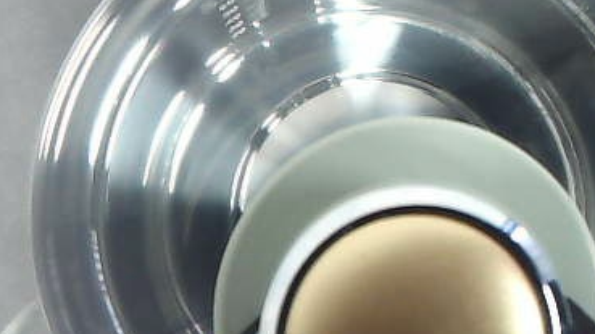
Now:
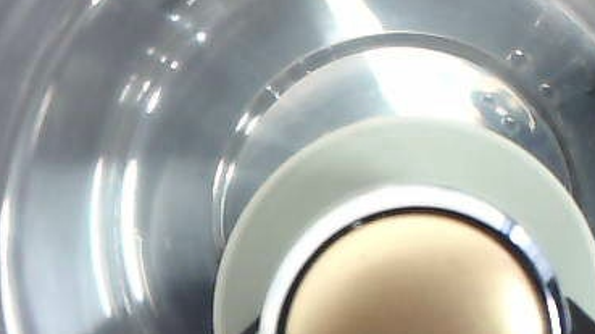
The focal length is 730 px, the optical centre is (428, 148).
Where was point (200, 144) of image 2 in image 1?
[232, 146]
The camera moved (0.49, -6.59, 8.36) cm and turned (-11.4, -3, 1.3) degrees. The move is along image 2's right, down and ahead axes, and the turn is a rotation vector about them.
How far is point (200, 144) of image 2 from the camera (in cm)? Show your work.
In image 1: (232, 146)
Lens distortion: small
With the camera's turn undone = (232, 146) rotated by (11.4, 3, -1.3) degrees = (267, 4)
Parallax in y = 4 - 144 = -140 px
Pixels from centre = 4 - 148 = -144 px
Depth = (focal length * move down - pixels from centre * move ahead) / parallax = (730 * (-6.59) - (-144) * 8.36) / (-140) = (-4810.7 - (-1203.84)) / (-140) = -3606.86 / (-140) = 25.8 cm
